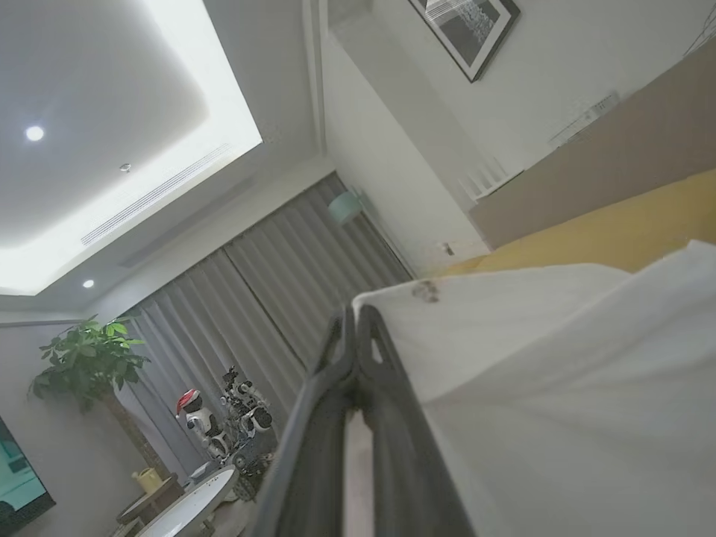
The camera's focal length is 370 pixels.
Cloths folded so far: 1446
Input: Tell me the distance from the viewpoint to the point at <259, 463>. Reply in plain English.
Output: 2.9 m, roughly.
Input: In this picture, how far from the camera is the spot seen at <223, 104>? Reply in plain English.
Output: Depth: 2.7 m.
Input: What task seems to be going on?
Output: The gripper seems to be handling a white cloth.
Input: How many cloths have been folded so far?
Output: So far, 1446 cloths have been folded.
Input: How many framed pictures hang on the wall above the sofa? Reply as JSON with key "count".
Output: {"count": 1}
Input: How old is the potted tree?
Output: Can't tell from the photo.
